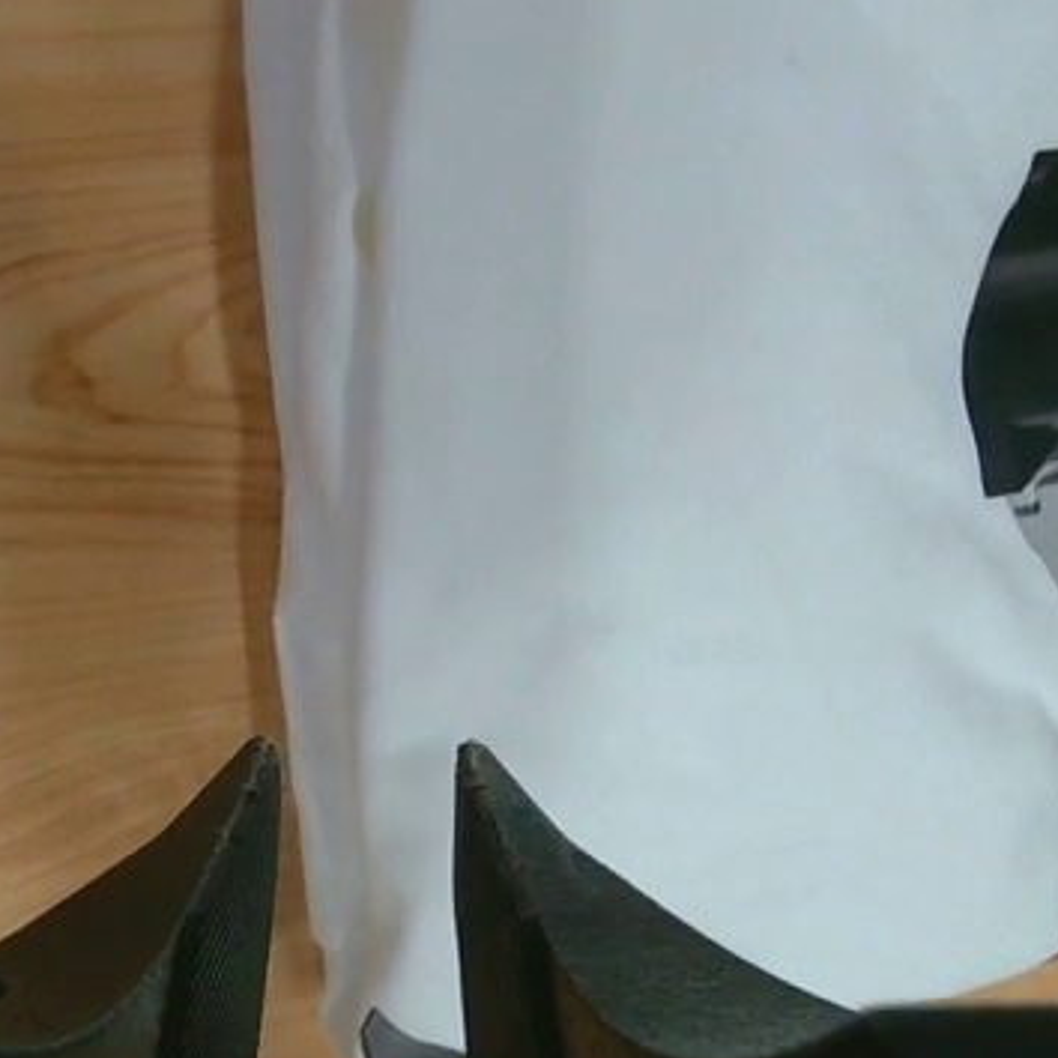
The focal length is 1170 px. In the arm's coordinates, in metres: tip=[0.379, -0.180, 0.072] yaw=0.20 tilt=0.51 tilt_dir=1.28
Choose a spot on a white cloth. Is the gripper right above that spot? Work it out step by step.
White cloth: at (635, 180)
Where the gripper would land: (295, 638)
Gap right in the image ≈ 0.043 m
Gap up in the image ≈ 0.070 m
Image right, in the arm's axes = (cos(yaw), sin(yaw)) = (cos(0.20), sin(0.20)) = (0.980, 0.199)
Image up, in the arm's axes = (-sin(yaw), cos(yaw)) = (-0.199, 0.980)
Move = gap right · image right + gap up · image up = 0.043 · (0.980, 0.199) + 0.070 · (-0.199, 0.980) = (0.028, 0.077) m
Target = tip + move = (0.379, -0.180) + (0.028, 0.077) = (0.407, -0.103) m
Length of the move = √(0.028² + 0.077²) = 0.082 m
Lined up (within 0.02 m)? 0.082 ≥ 0.02, so no
